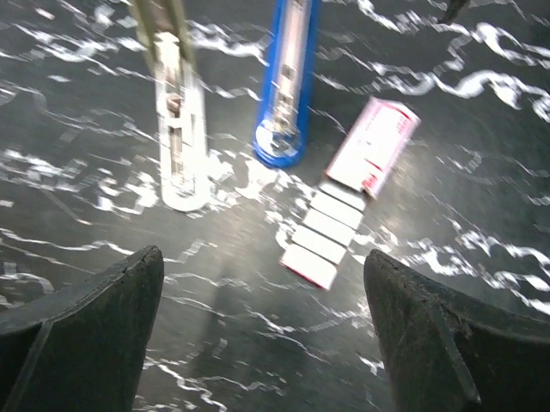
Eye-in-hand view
Am I to the right of the stapler at (161,30), meaning I should slide left?
yep
